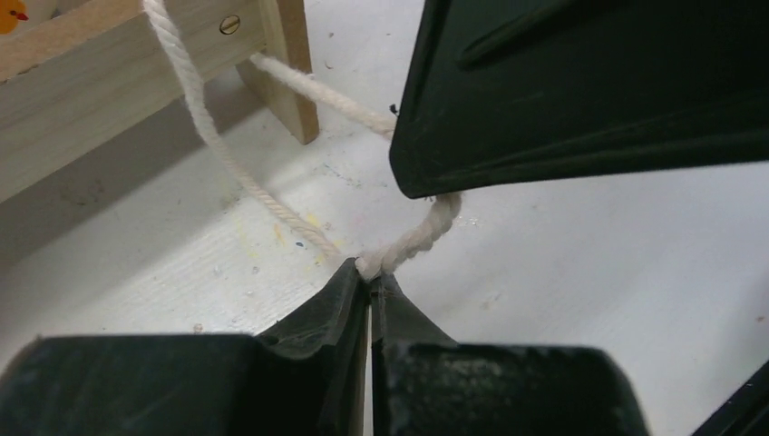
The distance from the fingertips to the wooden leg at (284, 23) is 0.11 m.
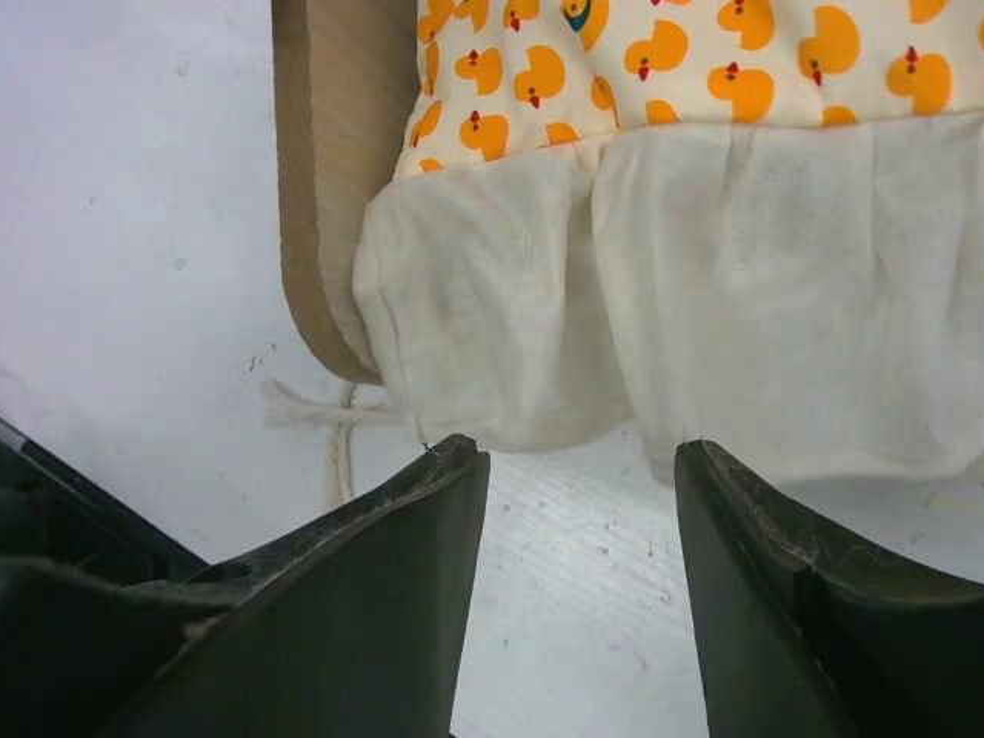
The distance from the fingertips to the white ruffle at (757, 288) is 0.06 m.
